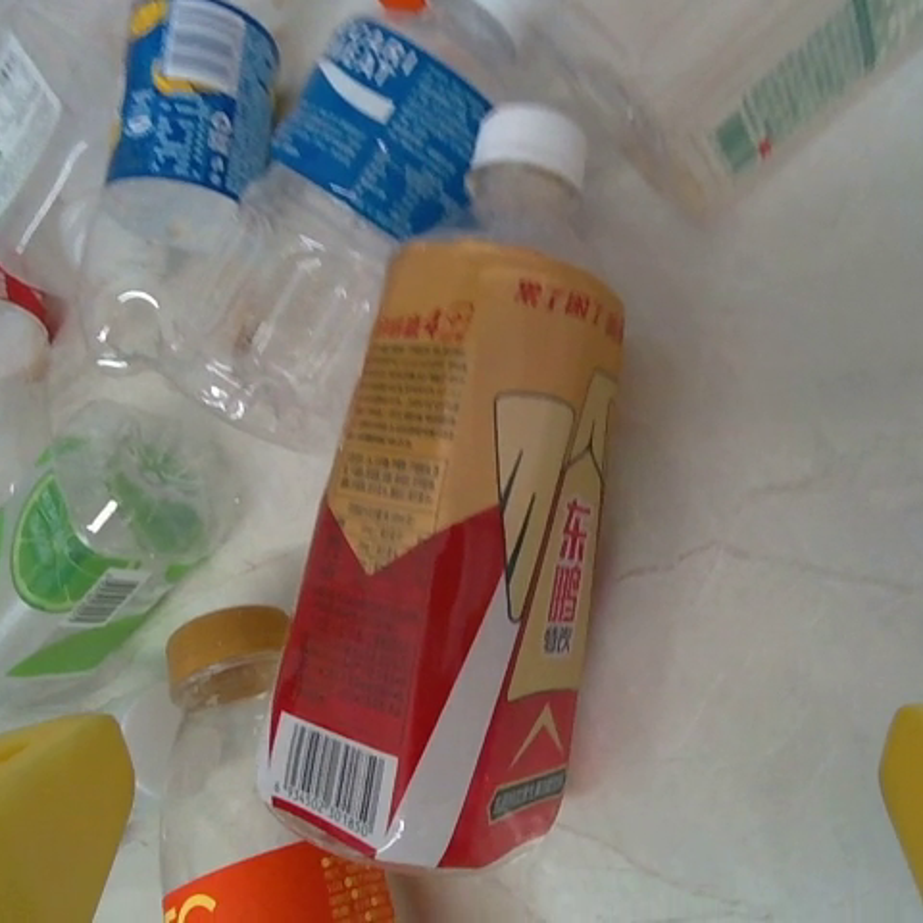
In the camera image, which side of the blue-capped bottle located at (195, 129), left or right, is the one nearer the gripper? right
If the picture were reflected across its vertical centre line, is the white cap located at (523, 133) then to the right or left of the blue-capped bottle located at (195, 129)? left
